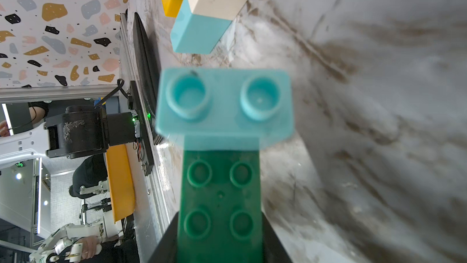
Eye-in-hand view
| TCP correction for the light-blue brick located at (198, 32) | 1.6 cm left, then 7.3 cm up |
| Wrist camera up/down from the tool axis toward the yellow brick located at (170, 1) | Up |
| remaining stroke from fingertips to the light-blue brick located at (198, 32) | 8.0 cm |
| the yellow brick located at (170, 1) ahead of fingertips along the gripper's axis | 10.0 cm |
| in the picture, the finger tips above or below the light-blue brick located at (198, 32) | Below |
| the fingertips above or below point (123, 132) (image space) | Below |
